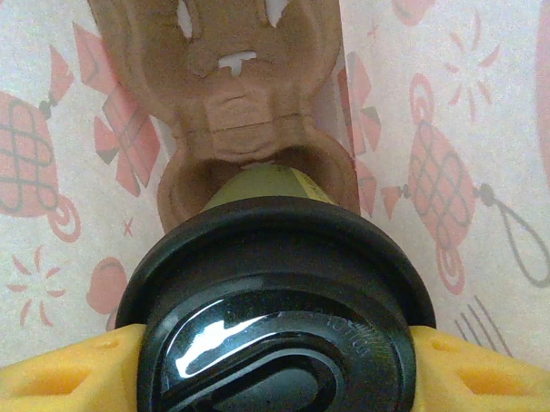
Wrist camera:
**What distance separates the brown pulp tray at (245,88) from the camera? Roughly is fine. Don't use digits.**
Seven inches.

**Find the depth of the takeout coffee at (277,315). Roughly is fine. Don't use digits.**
Three inches.

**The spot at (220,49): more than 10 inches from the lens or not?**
No.

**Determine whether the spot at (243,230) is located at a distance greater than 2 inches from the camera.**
Yes.

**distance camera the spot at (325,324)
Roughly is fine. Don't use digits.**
Three inches.

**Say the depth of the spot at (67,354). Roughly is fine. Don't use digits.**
Three inches.

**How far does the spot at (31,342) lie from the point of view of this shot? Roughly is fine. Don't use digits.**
Four inches.

